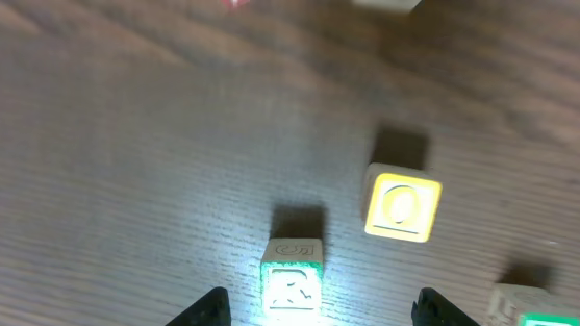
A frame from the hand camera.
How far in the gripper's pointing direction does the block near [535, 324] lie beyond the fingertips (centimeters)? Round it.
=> 5 cm
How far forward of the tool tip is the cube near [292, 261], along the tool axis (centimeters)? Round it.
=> 6 cm
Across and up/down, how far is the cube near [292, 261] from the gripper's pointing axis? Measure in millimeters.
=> 12 mm left, 31 mm down
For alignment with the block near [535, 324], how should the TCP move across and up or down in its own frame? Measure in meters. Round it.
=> 0.11 m right, 0.06 m down
